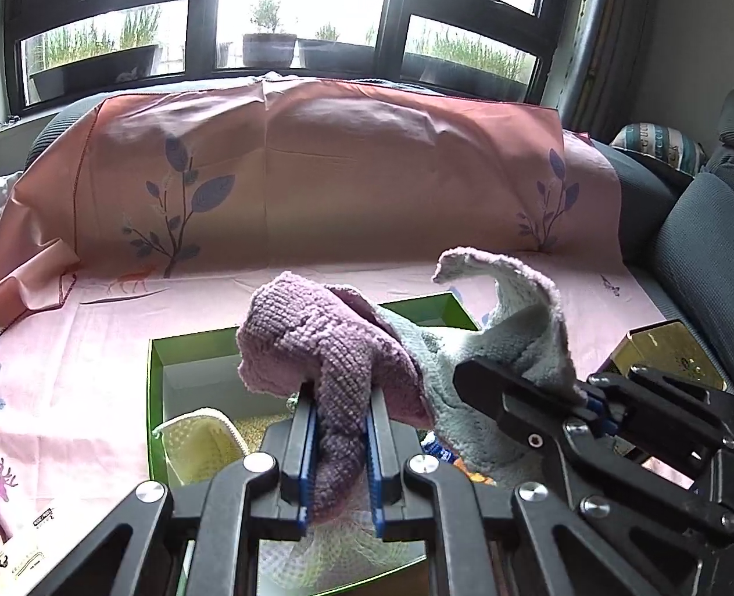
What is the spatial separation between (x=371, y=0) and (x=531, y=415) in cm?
124.8

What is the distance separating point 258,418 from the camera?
10.70 inches

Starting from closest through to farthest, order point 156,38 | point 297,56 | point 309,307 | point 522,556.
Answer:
point 522,556, point 309,307, point 156,38, point 297,56

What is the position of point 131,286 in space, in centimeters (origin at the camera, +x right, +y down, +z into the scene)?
(-28.0, -1.6, 35.8)

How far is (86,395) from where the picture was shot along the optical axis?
9.67 inches

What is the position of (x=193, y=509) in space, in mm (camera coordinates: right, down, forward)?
(-38, 48, 63)

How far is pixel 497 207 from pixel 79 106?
0.692 m

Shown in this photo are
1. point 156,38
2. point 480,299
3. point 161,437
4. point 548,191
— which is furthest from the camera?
point 156,38

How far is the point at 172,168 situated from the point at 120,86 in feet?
2.608

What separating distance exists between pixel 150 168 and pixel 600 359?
64.2 centimetres

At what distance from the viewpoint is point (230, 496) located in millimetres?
63

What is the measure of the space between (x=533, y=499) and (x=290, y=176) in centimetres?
44.7

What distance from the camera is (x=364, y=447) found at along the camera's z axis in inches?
3.84

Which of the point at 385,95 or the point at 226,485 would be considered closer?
the point at 226,485

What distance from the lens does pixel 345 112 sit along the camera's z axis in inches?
17.61

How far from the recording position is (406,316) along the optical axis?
330 mm

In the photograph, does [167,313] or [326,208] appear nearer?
[167,313]

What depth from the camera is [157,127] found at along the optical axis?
36.5 centimetres

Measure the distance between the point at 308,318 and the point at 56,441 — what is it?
29.0 centimetres

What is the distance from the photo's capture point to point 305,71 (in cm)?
99.4

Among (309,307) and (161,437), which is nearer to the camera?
(309,307)

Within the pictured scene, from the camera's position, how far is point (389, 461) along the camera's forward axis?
3.19 inches

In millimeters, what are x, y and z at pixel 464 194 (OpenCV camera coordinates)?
(151, -158, 519)
